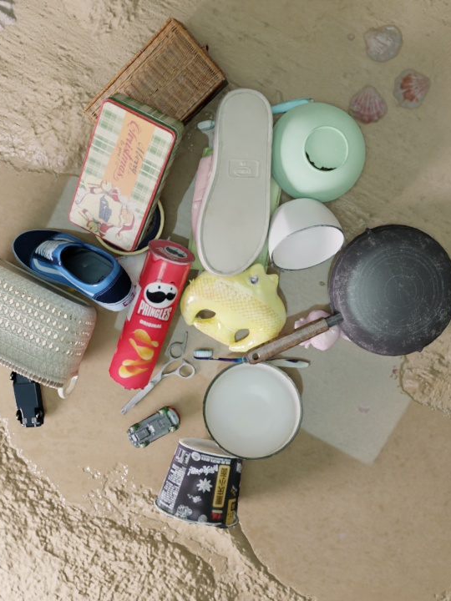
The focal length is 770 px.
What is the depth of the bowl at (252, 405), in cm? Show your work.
Edge pixels: (202, 411), (302, 411)
True size across the view ≈ 15.6 cm
Apparent size = 302 - 202 = 100 px
Depth = focal length · true size / apparent size = 770 · 15.6 / 100 = 120.1 cm
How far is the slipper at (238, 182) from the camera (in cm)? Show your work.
Edge pixels: (256, 90), (222, 276)
True size across the view ≈ 27.6 cm
Apparent size = √((256 - 222)² + (276 - 90)²) = 189 px
Depth = focal length · true size / apparent size = 770 · 27.6 / 189 = 112.4 cm
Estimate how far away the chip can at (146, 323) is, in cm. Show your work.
Edge pixels: (174, 243), (125, 389)
True size across the view ≈ 23.6 cm
Apparent size = √((174 - 125)² + (389 - 243)²) = 154 px
Depth = focal length · true size / apparent size = 770 · 23.6 / 154 = 118.0 cm
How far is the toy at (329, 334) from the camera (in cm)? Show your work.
Edge pixels: (301, 345), (339, 327)
True size across the view ≈ 6.6 cm
Apparent size = √((339 - 301)² + (345 - 327)²) = 42 px
Depth = focal length · true size / apparent size = 770 · 6.6 / 42 = 121.0 cm
